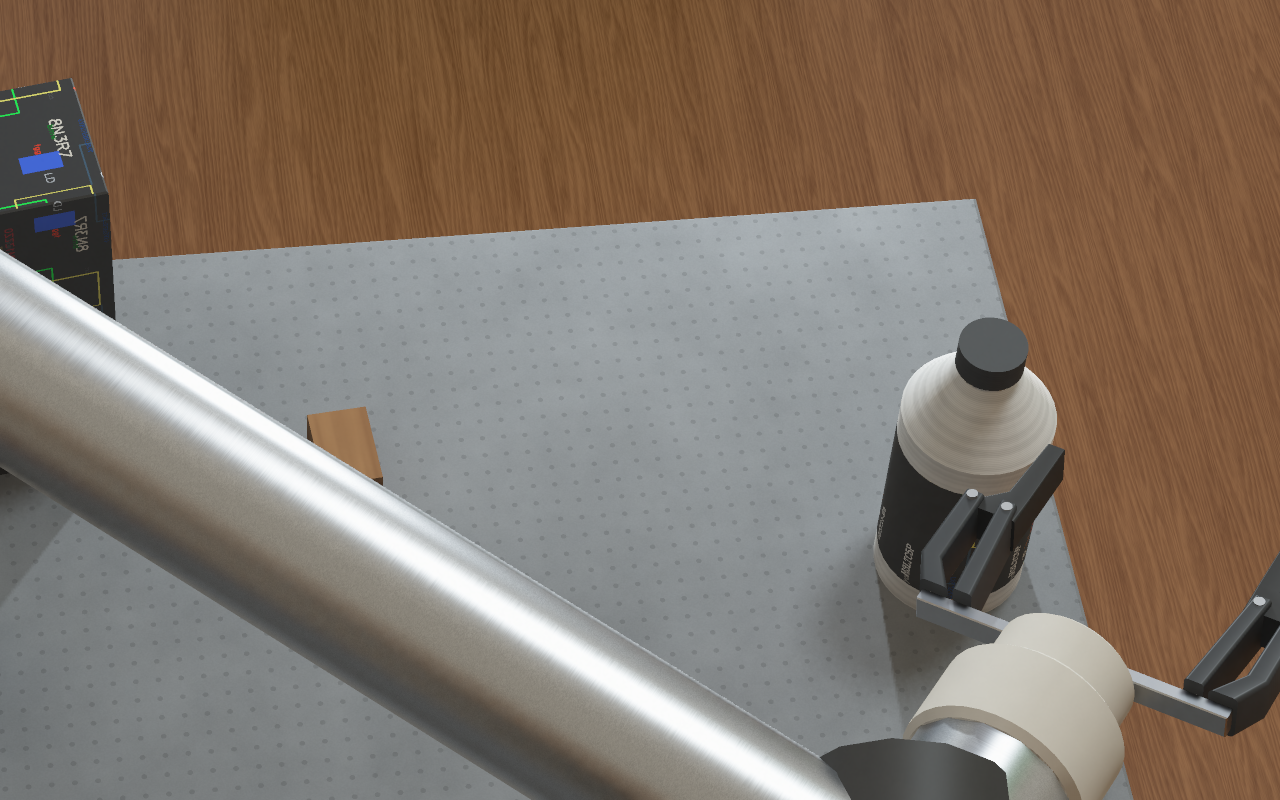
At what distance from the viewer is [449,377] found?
1.89 metres

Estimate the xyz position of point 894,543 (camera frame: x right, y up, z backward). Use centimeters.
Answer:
(11.4, -6.4, -180.5)

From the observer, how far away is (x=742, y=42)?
10.799ft

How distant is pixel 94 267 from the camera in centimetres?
174.3

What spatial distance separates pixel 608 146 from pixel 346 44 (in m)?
0.23

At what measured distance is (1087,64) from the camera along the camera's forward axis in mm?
3302

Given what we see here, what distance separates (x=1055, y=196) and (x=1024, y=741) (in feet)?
5.86

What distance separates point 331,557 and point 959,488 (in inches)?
15.68

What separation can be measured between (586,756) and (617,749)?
1.2 cm

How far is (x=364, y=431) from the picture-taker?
1833mm

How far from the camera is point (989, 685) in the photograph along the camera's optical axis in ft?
4.83

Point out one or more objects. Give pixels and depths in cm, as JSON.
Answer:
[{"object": "bottle", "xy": [959, 448], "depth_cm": 173.6}]

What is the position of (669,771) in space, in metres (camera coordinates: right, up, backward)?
(0.010, -0.131, -1.420)

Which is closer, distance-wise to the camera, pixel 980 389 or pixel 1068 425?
pixel 980 389

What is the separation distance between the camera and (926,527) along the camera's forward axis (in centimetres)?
177.7

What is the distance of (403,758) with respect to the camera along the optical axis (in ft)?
5.76

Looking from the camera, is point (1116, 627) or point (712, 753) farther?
point (1116, 627)
